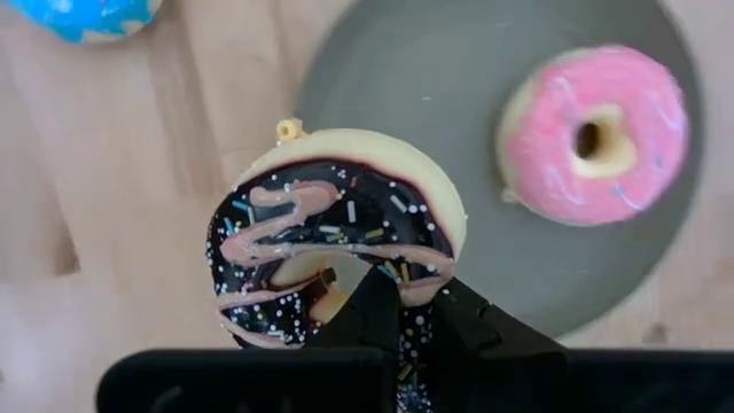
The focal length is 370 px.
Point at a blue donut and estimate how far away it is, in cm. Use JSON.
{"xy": [108, 18], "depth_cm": 16.4}
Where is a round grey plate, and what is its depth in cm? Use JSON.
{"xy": [424, 61], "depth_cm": 18.4}
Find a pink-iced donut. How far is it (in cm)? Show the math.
Pixel: (592, 137)
Endpoints: (578, 51), (606, 223)
Size in the image = √((606 - 578)² + (223 - 51)²) = 174 px
Physical size ≈ 7.9 cm
Distance = focal length · physical size / size in the image = 370 · 7.9 / 174 = 16.8 cm
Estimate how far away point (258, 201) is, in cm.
8.9
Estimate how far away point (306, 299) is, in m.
0.104
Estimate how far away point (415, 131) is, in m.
0.190
